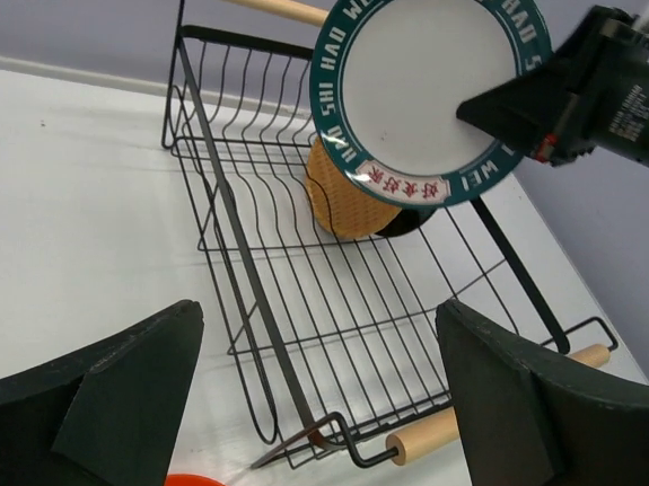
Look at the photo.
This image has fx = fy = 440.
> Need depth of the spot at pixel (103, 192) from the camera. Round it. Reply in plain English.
In this image, the depth of the spot at pixel (103, 192) is roughly 47 centimeters.
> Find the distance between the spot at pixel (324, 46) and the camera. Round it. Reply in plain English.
Along the camera's viewing axis, the spot at pixel (324, 46) is 38 centimeters out.
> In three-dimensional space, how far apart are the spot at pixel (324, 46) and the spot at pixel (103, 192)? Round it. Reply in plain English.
Going straight from the spot at pixel (324, 46) to the spot at pixel (103, 192) covers 28 centimeters.
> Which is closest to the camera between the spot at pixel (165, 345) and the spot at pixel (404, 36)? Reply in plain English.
Of the two, the spot at pixel (165, 345) and the spot at pixel (404, 36), the one nearest the camera is the spot at pixel (165, 345).
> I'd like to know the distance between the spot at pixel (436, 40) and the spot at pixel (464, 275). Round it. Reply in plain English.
From the spot at pixel (436, 40) to the spot at pixel (464, 275) it is 40 centimeters.
